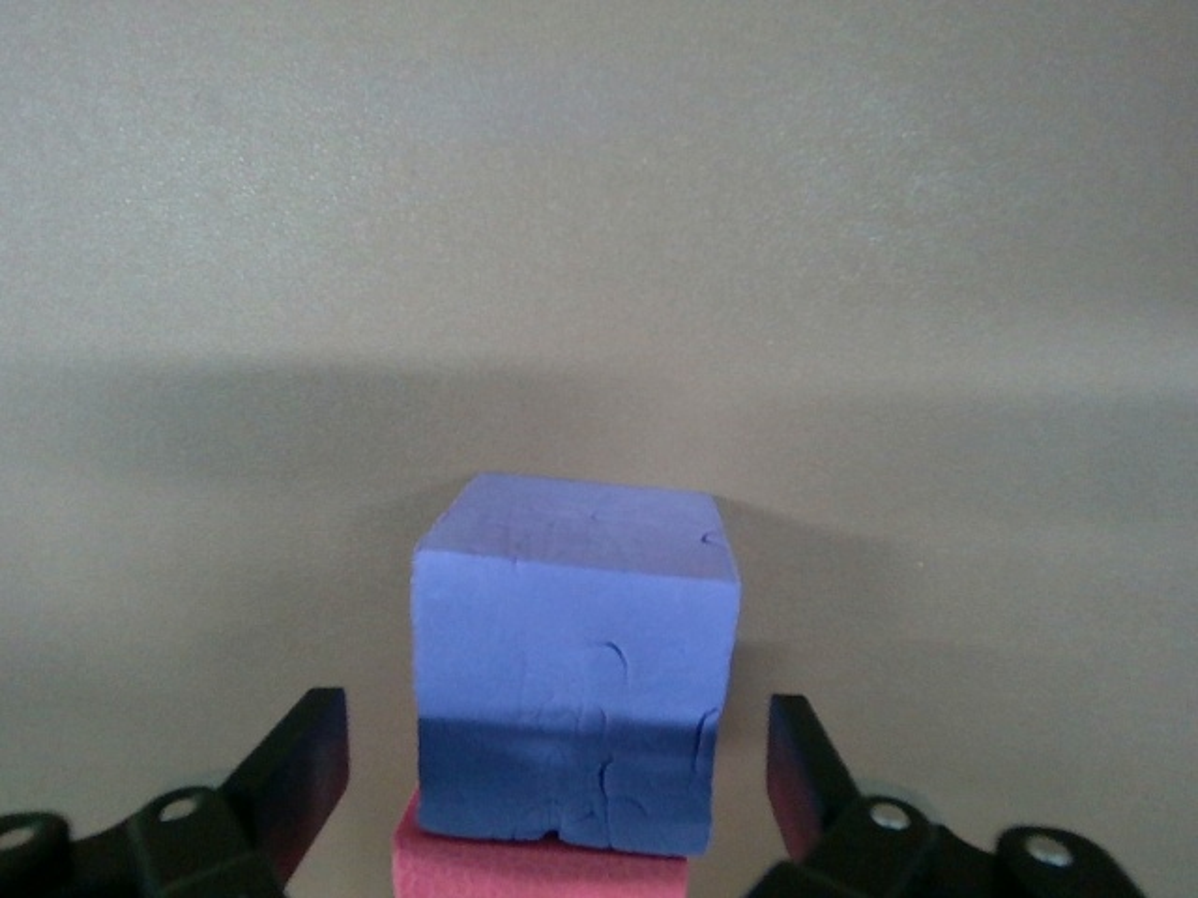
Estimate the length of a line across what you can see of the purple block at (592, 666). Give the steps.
Real span: about 5.7 cm
Edge pixels: (411, 650), (727, 679)
Apparent span = sqrt((727 - 411)^2 + (679 - 650)^2) = 317 px
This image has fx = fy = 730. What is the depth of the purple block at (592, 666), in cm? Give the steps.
Depth = focal length * real span / apparent span = 730 * 5.7 / 317 = 13.1 cm
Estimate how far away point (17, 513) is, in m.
0.194
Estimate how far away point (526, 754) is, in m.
0.135
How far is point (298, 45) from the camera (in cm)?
16.3
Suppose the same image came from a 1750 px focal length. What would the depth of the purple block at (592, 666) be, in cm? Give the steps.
Depth = focal length * real span / apparent span = 1750 * 5.7 / 317 = 31.5 cm
